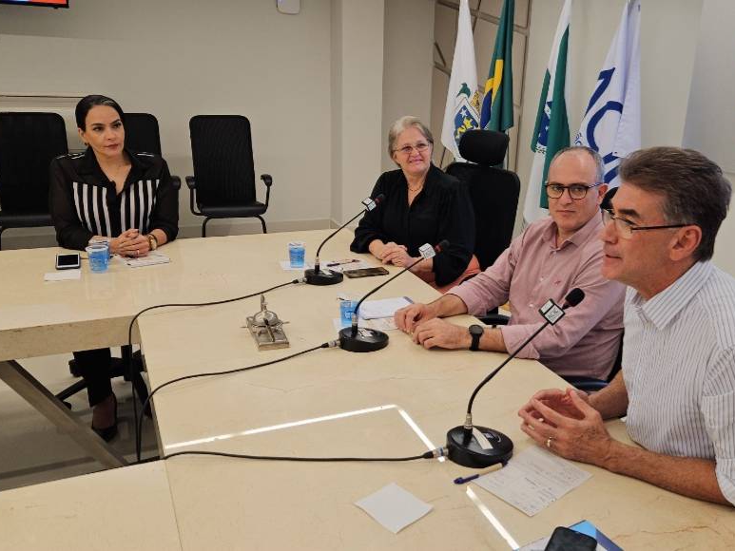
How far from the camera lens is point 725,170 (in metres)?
2.99

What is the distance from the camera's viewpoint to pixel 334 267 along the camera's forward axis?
8.46 feet

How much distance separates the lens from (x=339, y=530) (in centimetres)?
106

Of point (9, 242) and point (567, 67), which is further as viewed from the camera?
point (9, 242)

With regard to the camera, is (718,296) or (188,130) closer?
(718,296)

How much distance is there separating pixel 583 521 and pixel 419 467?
32cm

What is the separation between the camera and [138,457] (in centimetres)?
187

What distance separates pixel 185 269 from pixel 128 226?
0.58m

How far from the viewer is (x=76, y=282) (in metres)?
2.34

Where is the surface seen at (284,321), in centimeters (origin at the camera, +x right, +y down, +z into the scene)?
(-25, 14, 198)

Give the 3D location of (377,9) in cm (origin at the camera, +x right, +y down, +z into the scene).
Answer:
(8, -222, 531)

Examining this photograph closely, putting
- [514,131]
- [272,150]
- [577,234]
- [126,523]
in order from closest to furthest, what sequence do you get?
[126,523]
[577,234]
[514,131]
[272,150]

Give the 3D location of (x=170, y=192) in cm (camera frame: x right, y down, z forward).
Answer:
(-90, -38, 299)

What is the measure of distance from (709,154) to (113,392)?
10.1ft

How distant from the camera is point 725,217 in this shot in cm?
120

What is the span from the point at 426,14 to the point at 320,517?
5.53m

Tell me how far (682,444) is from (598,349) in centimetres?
74

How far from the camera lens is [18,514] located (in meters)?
1.12

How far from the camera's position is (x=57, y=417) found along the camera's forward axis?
2.13 meters

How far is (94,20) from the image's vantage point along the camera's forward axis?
5018 mm

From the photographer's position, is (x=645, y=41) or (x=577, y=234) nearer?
(x=577, y=234)

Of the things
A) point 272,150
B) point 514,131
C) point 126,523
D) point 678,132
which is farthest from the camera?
point 272,150

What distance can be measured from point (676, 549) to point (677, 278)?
52cm
